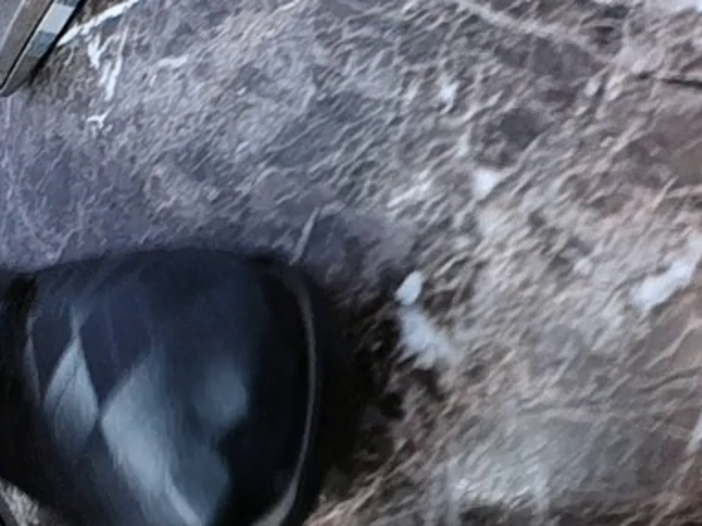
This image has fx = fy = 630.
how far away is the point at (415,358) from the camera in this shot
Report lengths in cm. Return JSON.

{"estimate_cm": 11.6}

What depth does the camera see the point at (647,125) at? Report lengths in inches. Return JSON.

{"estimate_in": 3.7}

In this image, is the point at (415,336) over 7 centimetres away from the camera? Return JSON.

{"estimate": true}

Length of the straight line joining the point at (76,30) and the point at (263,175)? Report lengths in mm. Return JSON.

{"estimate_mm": 164}

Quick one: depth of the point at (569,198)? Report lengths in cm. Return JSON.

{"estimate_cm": 10.0}

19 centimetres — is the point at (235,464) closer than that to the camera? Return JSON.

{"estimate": true}

